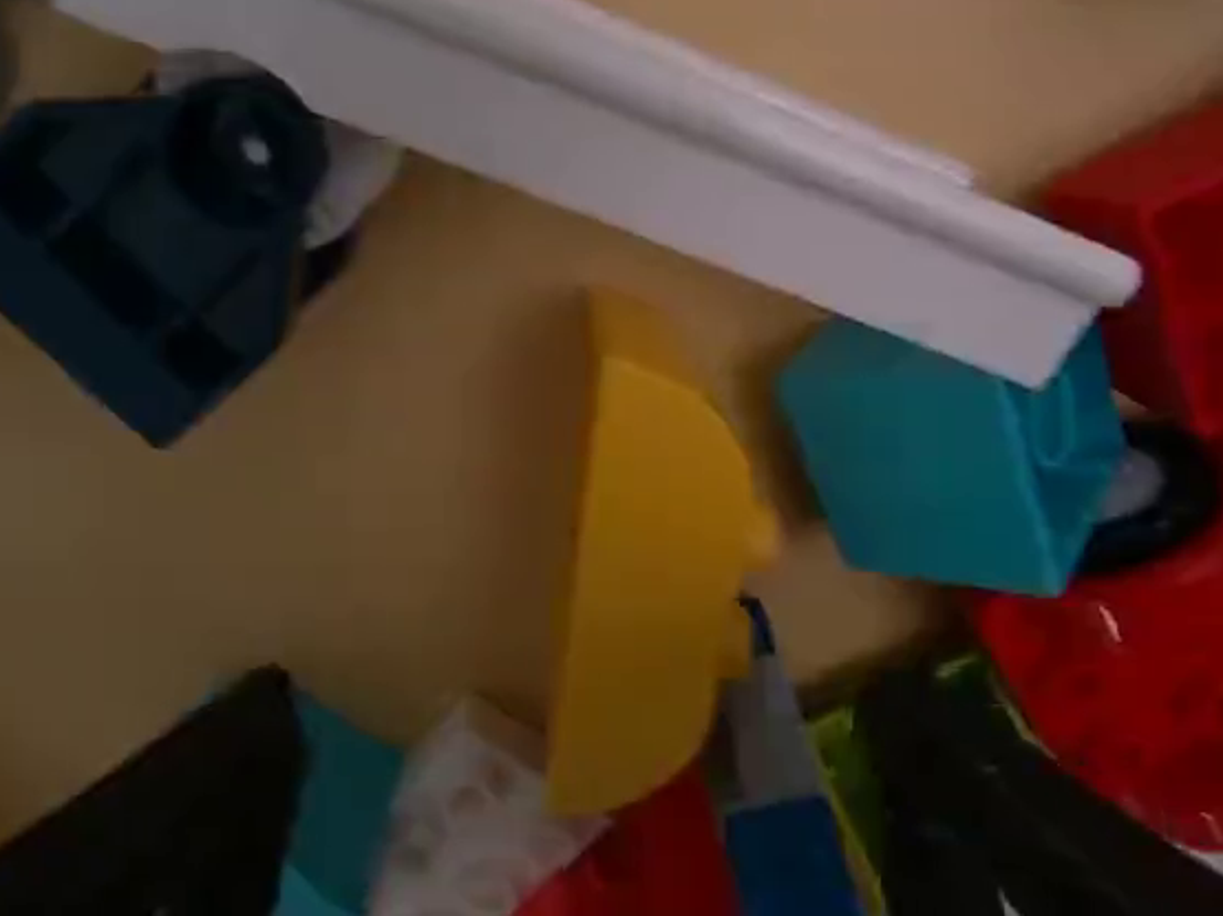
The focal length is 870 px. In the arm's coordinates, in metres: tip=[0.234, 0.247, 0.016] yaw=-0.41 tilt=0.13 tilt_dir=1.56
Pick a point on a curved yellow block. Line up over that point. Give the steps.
Curved yellow block: pixel (650, 572)
Where the gripper would land: (590, 648)
Offset right in the picture ≈ 0.006 m
Offset up in the picture ≈ 0.010 m
Picture right, in the arm's axes = (cos(yaw), sin(yaw)) = (cos(-0.41), sin(-0.41)) = (0.917, -0.399)
Picture up, in the arm's axes = (-sin(yaw), cos(yaw)) = (0.399, 0.917)
Move = offset right · picture right + offset up · picture up = 0.006 · (0.917, -0.399) + 0.010 · (0.399, 0.917) = (0.009, 0.007) m
New position = tip + move = (0.234, 0.247) + (0.009, 0.007) = (0.243, 0.254) m
Length of the move = √(0.009² + 0.007²) = 0.011 m
Already lined up (within 0.02 m)? 0.011 < 0.02, so yes
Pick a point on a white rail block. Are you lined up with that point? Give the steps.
White rail block: pixel (564, 104)
Where the gripper would land: (590, 648)
Offset right in the picture ≈ -0.002 m
Offset up in the picture ≈ 0.064 m
Picture right, in the arm's axes = (cos(yaw), sin(yaw)) = (cos(-0.41), sin(-0.41)) = (0.917, -0.399)
Picture up, in the arm's axes = (-sin(yaw), cos(yaw)) = (0.399, 0.917)
Move = offset right · picture right + offset up · picture up = -0.002 · (0.917, -0.399) + 0.064 · (0.399, 0.917) = (0.024, 0.059) m
New position = tip + move = (0.234, 0.247) + (0.024, 0.059) = (0.258, 0.306) m
Length of the move = √(0.024² + 0.059²) = 0.064 m
Lined up (within 0.02 m)? 0.064 ≥ 0.02, so no
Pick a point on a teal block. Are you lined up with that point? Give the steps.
Teal block: pixel (928, 449)
Where the gripper would land: (590, 648)
Offset right in the picture ≈ 0.040 m
Offset up in the picture ≈ 0.023 m
Picture right, in the arm's axes = (cos(yaw), sin(yaw)) = (cos(-0.41), sin(-0.41)) = (0.917, -0.399)
Picture up, in the arm's axes = (-sin(yaw), cos(yaw)) = (0.399, 0.917)
Move = offset right · picture right + offset up · picture up = 0.040 · (0.917, -0.399) + 0.023 · (0.399, 0.917) = (0.046, 0.005) m
New position = tip + move = (0.234, 0.247) + (0.046, 0.005) = (0.280, 0.252) m
Length of the move = √(0.046² + 0.005²) = 0.046 m
Lined up (within 0.02 m)? 0.046 ≥ 0.02, so no
